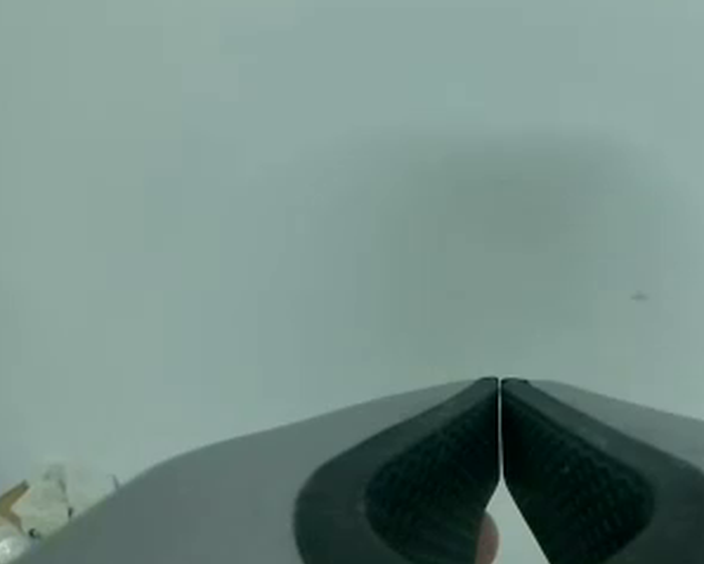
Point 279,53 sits 15.9 in from the camera.
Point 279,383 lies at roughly 17.1 in from the camera.
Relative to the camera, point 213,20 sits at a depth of 16.5 in.
